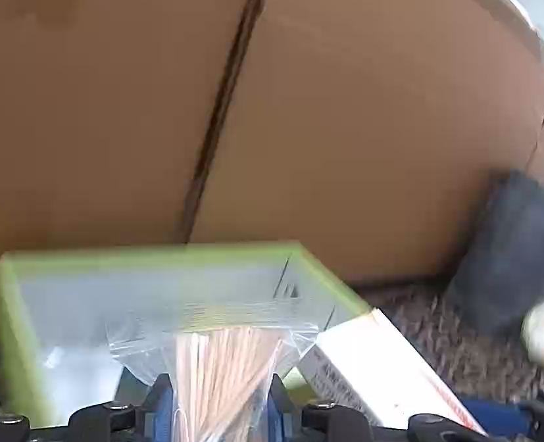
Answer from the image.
Input: Need depth of point (486, 325) from the camera. Reply in plain English.
Output: The depth is 26.9 in.
Input: Straight-line distance, point (247, 360) to point (523, 359)? Reply in plain English.
Output: The distance is about 25.4 in.
Input: what depth is point (32, 400) at
Reply in plain English.
Output: Roughly 8.8 in from the viewpoint.
